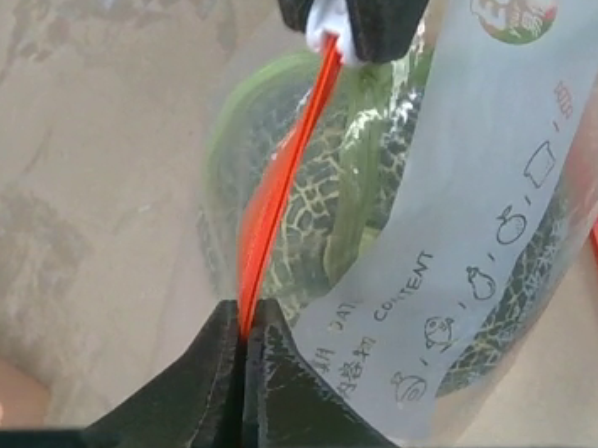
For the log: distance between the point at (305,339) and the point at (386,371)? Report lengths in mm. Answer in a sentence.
The straight-line distance between the point at (305,339) and the point at (386,371) is 25 mm.
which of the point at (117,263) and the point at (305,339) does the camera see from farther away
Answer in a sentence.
Measured from the camera, the farther of the point at (117,263) and the point at (305,339) is the point at (117,263).
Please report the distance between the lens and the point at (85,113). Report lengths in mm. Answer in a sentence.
The point at (85,113) appears at a camera distance of 415 mm.
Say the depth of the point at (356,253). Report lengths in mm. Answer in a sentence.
From where the picture was taken, the point at (356,253) is about 153 mm away.
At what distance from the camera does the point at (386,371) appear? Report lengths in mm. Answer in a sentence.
In camera coordinates, the point at (386,371) has a depth of 172 mm.
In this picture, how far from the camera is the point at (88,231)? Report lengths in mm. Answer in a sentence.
Seen from the camera, the point at (88,231) lies at a depth of 411 mm.
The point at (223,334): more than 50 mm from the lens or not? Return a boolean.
true
